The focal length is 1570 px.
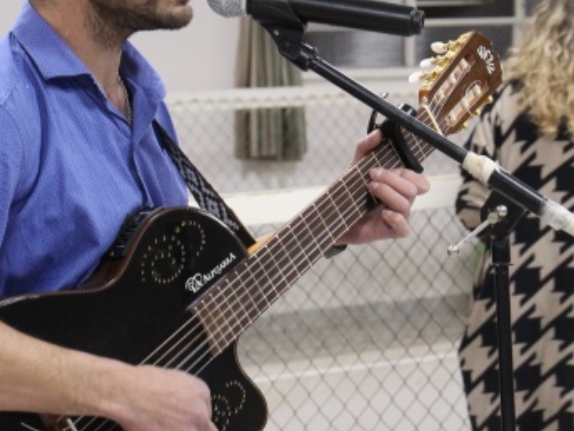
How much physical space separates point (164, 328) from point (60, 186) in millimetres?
272

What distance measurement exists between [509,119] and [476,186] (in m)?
0.20

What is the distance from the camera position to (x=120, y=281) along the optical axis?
222 cm

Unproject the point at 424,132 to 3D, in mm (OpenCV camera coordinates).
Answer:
(202, -121, 2311)

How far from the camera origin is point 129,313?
2.24m

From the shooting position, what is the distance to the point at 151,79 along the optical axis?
95.7 inches

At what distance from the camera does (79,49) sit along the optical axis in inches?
89.5

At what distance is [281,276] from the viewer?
2.46 m

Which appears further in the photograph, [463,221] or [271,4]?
[463,221]

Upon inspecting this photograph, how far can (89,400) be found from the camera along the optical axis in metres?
2.09

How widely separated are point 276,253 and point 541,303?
1614 millimetres

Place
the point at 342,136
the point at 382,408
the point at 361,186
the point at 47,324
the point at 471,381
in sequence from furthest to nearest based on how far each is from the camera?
the point at 342,136, the point at 382,408, the point at 471,381, the point at 361,186, the point at 47,324

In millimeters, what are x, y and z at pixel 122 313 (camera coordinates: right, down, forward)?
(-233, 138, 2233)

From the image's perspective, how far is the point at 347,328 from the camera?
796 cm

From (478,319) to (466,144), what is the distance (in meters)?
0.76

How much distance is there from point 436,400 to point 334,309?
1216 mm

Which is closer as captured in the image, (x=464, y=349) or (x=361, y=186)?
(x=361, y=186)

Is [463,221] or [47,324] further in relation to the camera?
[463,221]

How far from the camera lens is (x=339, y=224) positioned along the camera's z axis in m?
2.56

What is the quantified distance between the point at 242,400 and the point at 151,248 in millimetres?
311

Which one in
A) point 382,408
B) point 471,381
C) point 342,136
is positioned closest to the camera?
point 471,381

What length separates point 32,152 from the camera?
2.13 m

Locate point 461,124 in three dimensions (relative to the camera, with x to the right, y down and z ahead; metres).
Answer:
(0.30, -0.16, 2.68)
